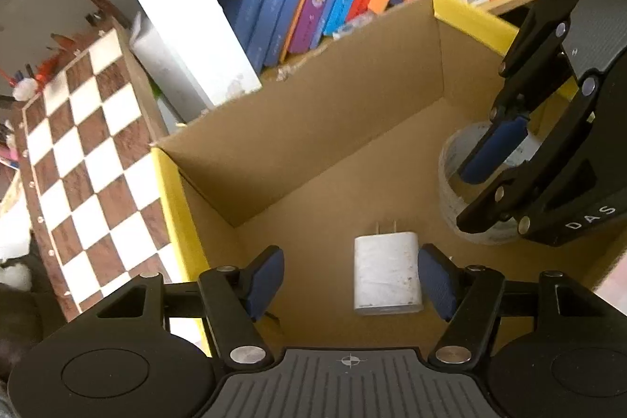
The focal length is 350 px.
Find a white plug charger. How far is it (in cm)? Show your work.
Location: (387, 276)
Endpoints: (383, 233), (388, 314)
Size in pixels = sqrt((388 - 383)^2 + (314 - 233)^2) = 81 px
True size: about 5.4 cm
Depth = focal length * true size / size in pixels = 350 * 5.4 / 81 = 23.3 cm
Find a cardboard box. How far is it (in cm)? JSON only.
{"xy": [304, 107], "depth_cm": 25.1}
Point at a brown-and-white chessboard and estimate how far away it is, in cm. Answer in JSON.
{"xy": [84, 154], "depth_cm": 21.1}
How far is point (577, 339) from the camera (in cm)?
5.5
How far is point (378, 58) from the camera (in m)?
0.26
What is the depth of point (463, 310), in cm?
7.7
